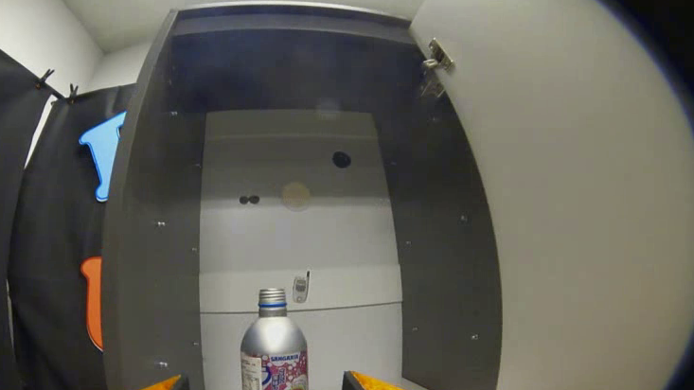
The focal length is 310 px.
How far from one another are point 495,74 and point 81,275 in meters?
0.865

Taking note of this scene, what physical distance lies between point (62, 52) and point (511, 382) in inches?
78.49

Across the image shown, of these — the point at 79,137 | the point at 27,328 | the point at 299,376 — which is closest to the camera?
the point at 299,376

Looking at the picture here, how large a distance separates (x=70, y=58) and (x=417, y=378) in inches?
78.98

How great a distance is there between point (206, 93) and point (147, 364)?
49.8 cm

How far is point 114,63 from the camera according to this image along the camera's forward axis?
123.4 cm

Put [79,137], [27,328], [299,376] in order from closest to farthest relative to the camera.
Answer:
[299,376] < [27,328] < [79,137]

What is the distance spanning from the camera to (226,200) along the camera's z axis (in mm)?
491

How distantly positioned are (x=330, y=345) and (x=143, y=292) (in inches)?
12.75

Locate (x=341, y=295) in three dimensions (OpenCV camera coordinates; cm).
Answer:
(-0.5, 18.3, 46.4)

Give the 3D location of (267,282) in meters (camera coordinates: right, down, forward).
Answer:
(-0.121, 0.154, 0.439)

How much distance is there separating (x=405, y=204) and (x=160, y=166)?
37.6cm

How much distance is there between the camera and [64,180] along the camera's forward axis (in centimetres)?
57.3

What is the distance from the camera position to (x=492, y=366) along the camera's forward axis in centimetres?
24.3

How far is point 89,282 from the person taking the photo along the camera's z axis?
0.476 m

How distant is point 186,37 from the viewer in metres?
0.324

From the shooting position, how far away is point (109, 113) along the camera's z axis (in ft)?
2.400

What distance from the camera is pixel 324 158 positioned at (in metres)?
0.577

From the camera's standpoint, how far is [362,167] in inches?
23.26

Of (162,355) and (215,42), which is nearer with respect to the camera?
(162,355)

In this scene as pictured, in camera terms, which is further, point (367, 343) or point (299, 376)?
point (367, 343)

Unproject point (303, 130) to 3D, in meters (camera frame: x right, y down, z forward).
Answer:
(-0.082, -0.149, 0.595)

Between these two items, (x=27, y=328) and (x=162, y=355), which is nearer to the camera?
(x=162, y=355)
